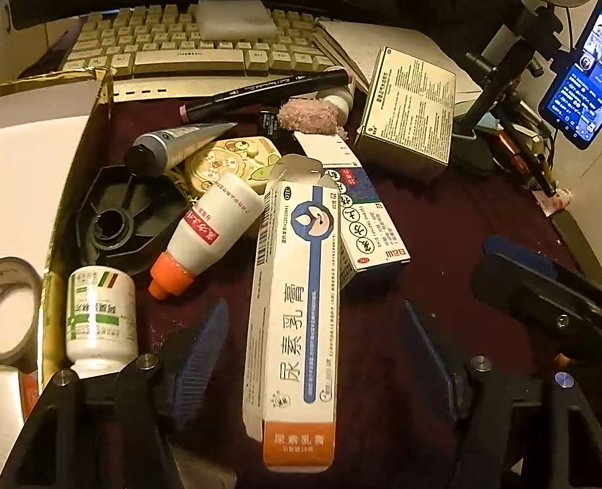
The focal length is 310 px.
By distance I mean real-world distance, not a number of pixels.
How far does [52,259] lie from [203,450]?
104mm

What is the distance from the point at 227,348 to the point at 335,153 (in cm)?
13.0

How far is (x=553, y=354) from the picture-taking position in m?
0.183

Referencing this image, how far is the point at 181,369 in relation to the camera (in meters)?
0.074

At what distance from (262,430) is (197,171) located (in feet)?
0.463

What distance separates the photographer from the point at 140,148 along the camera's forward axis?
0.427ft

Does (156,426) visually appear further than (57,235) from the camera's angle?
No

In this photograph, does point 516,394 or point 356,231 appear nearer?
point 516,394

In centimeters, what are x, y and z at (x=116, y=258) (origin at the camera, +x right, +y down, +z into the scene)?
(-8.5, 0.7, 12.5)

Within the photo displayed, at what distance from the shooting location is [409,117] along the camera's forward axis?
0.209 m

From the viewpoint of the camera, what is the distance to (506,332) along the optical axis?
18.5cm

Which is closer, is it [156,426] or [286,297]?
[156,426]

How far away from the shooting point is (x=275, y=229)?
0.445 ft

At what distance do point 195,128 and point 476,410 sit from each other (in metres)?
0.188

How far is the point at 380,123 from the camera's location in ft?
0.678

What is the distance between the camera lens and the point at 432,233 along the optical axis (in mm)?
218

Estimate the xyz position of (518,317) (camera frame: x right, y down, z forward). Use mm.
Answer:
(77, 27, 88)

